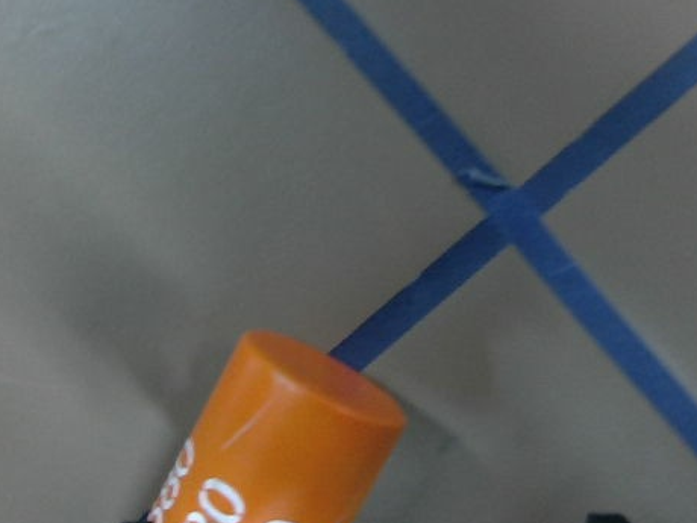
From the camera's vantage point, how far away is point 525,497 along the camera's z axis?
0.21m

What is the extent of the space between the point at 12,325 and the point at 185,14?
10.6 cm

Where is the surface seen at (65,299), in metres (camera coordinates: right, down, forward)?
(-0.085, 0.011, 0.207)

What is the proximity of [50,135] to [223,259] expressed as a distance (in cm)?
6.3

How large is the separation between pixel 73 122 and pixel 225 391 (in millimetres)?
92

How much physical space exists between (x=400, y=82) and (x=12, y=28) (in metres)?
0.11

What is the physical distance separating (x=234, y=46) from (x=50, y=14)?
0.05 m

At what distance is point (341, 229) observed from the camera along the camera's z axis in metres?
0.20

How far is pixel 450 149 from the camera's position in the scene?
20.1 centimetres

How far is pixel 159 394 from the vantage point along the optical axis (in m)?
0.21

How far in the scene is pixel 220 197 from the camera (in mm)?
203

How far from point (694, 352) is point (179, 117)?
0.530ft

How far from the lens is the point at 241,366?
17.5cm

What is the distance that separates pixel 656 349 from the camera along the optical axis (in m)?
0.20

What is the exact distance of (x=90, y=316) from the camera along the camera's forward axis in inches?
8.16

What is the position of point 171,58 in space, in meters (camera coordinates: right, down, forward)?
(-0.051, -0.058, 0.201)

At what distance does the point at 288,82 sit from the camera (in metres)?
0.20

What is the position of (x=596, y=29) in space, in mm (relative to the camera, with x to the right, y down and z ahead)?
(68, -63, 198)
